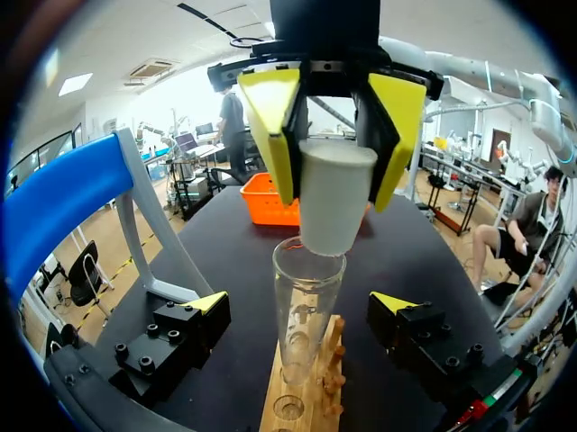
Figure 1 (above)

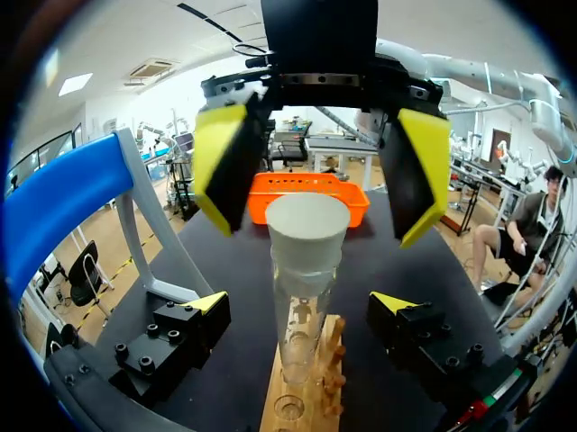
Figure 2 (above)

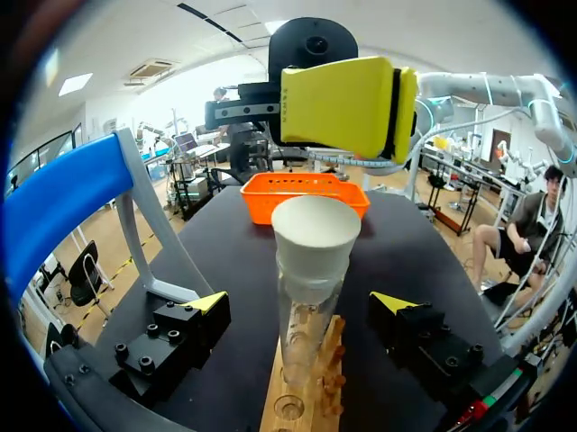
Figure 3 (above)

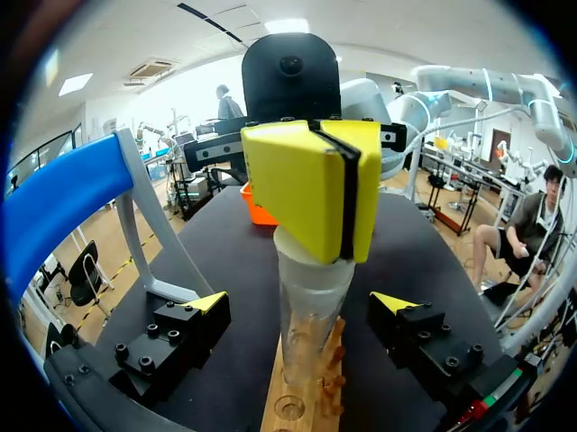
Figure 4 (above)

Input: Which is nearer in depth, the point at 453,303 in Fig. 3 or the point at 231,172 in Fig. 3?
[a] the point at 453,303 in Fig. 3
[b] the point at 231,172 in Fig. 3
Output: [a]
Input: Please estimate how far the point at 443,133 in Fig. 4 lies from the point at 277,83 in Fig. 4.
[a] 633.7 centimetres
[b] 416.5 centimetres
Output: [a]
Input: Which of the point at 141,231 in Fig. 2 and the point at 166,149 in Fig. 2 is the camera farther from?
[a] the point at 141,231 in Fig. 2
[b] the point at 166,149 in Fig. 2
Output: [b]
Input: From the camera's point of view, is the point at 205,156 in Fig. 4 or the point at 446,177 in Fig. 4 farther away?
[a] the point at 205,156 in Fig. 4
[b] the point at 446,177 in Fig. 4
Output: [b]
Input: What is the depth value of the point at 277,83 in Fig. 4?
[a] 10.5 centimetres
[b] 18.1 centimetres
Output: [a]
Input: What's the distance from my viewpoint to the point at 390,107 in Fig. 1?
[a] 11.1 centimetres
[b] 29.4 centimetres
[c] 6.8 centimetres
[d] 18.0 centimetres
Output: [c]
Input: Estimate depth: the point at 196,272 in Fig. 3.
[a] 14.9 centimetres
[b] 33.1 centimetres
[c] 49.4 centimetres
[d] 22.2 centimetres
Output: [d]
